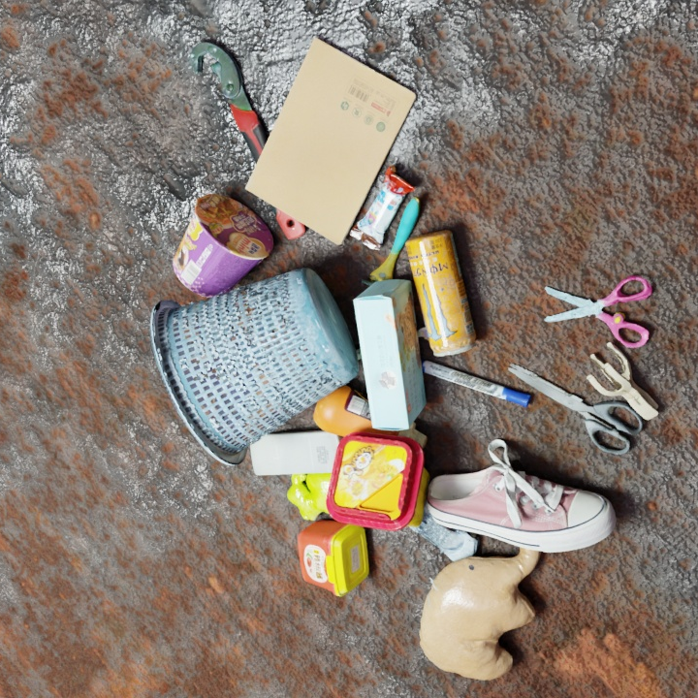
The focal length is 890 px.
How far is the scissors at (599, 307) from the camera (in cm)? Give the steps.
Opposite edges: (545, 291), (652, 291)
Real span across the line of sight ≈ 12.6 cm
Span in pixels = 652 − 545 = 107 px
Depth = focal length × real span / span in pixels = 890 × 12.6 / 107 = 104.8 cm
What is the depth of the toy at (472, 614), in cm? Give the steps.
Opposite edges: (479, 556), (479, 680)
Real span across the line of sight ≈ 16.2 cm
Span in pixels = 680 − 556 = 124 px
Depth = focal length × real span / span in pixels = 890 × 16.2 / 124 = 116.3 cm
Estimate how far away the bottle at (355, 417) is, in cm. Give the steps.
Opposite edges: (331, 392), (423, 447)
Real span across the line of sight ≈ 14.0 cm
Span in pixels = √((423 − 331)² + (447 − 392)²) = 107 px
Depth = focal length × real span / span in pixels = 890 × 14.0 / 107 = 116.4 cm
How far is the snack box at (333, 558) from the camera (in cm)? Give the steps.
Opposite edges: (336, 521), (336, 595)
Real span across the line of sight ≈ 10.2 cm
Span in pixels = 595 − 521 = 74 px
Depth = focal length × real span / span in pixels = 890 × 10.2 / 74 = 122.7 cm
